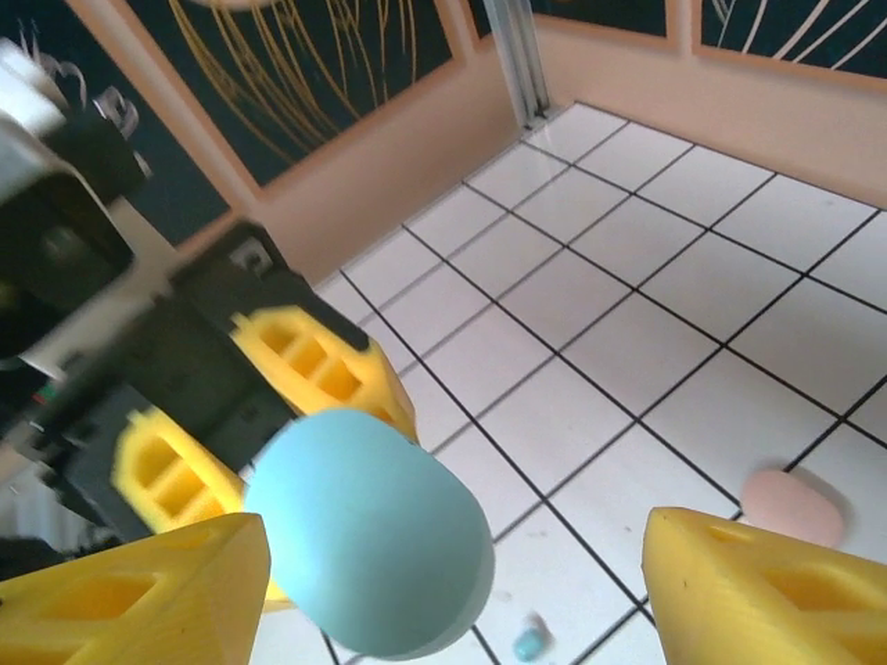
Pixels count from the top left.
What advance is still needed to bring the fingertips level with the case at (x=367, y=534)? Looks like 1.0 cm.
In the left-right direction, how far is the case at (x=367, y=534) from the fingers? Close to 1.7 cm to the left.
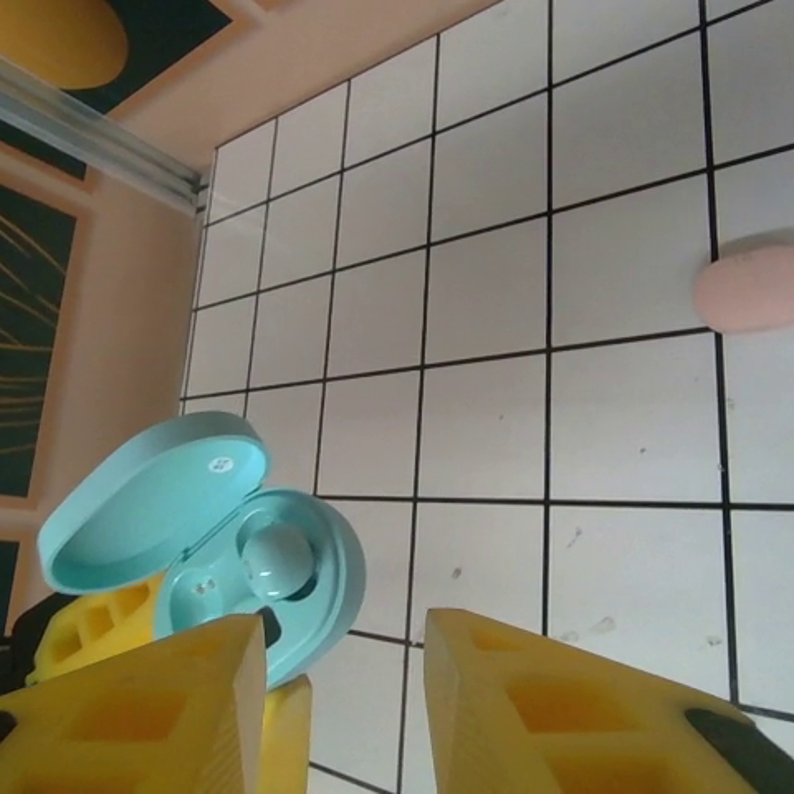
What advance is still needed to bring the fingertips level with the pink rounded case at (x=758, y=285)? Looks like 26.3 cm.
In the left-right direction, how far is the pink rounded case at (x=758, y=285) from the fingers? Close to 22.0 cm to the right.
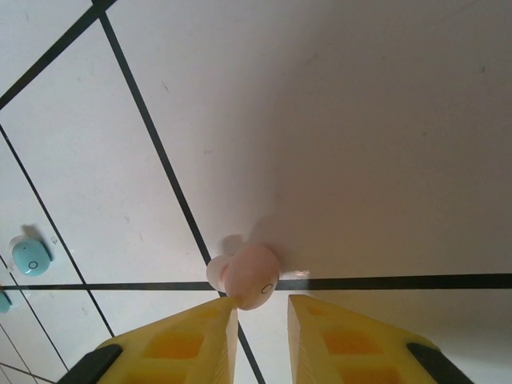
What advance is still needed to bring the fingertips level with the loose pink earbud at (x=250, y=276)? Looks like 0.5 cm.
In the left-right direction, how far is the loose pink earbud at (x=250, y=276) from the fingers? Close to 0.4 cm to the left.
